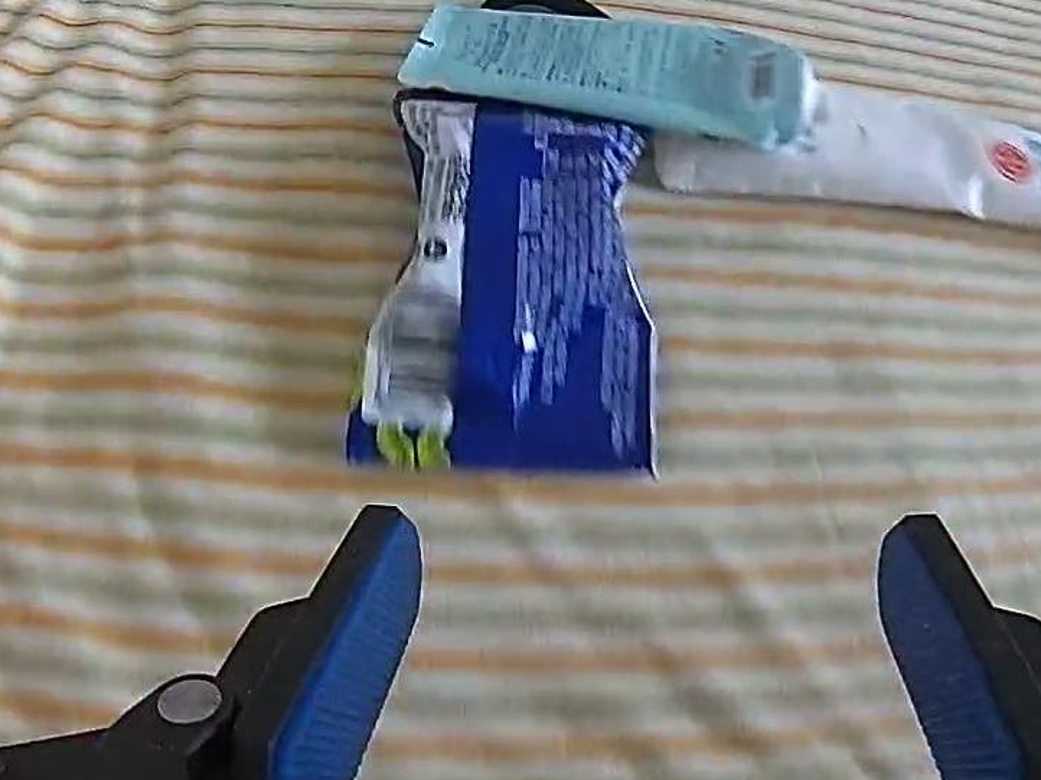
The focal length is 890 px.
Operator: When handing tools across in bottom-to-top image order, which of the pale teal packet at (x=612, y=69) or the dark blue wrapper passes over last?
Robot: the pale teal packet
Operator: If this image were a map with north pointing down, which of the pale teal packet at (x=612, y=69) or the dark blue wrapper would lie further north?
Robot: the dark blue wrapper
